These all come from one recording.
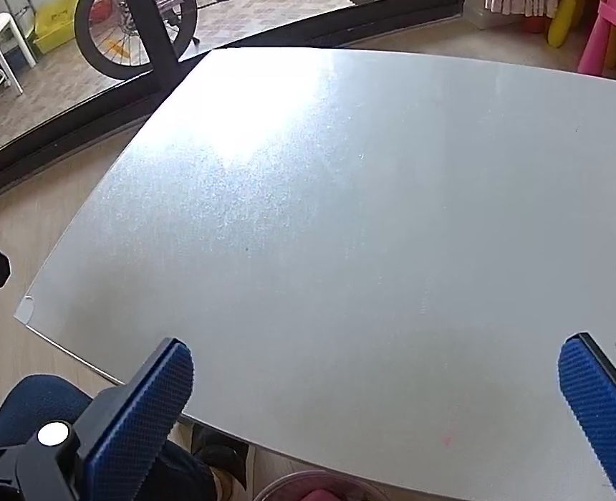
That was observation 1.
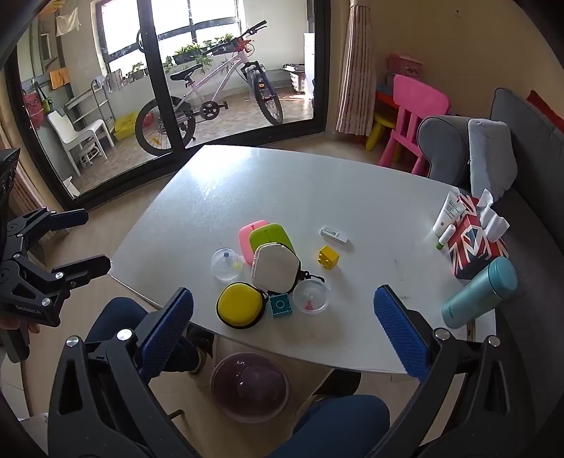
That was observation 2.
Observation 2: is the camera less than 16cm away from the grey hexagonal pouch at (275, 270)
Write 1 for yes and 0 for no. 0
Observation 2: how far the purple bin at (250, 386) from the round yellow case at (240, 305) Approx. 48cm
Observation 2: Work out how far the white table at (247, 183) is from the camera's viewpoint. Approx. 55cm
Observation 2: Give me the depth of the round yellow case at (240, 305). Approx. 32cm
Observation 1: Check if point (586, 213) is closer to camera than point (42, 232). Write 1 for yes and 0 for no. 1
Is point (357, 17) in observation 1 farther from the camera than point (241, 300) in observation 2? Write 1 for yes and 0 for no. 1
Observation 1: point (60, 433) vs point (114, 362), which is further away Point (114, 362)
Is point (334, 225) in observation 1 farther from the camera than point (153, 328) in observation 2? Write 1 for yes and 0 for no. 1
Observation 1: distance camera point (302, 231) Approx. 43cm
